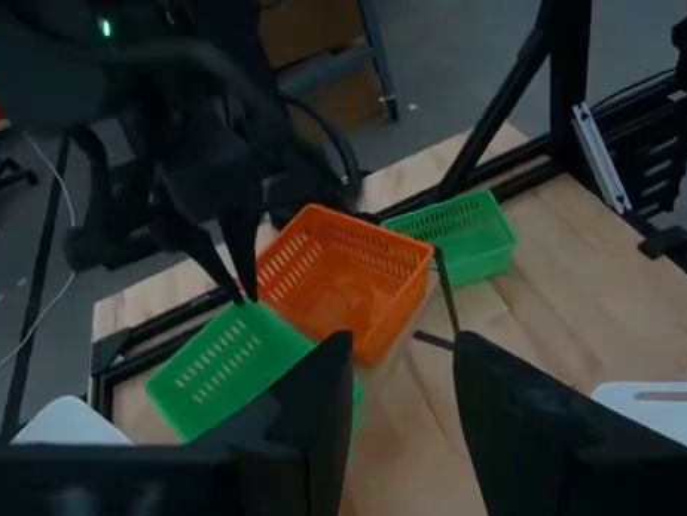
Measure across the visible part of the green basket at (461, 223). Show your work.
Physical size ≈ 11.7 cm
Edge pixels: (440, 202), (467, 283)
Size in the image = sqrt((467 - 440)^2 + (283 - 202)^2) = 85 px
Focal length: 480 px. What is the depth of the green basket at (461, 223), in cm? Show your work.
Distance = focal length * physical size / size in the image = 480 * 11.7 / 85 = 66.1 cm
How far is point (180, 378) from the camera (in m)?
0.408
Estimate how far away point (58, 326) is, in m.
2.144
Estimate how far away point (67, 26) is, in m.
0.206
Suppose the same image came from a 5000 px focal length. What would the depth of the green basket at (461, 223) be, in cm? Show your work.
Distance = focal length * physical size / size in the image = 5000 * 11.7 / 85 = 688.2 cm
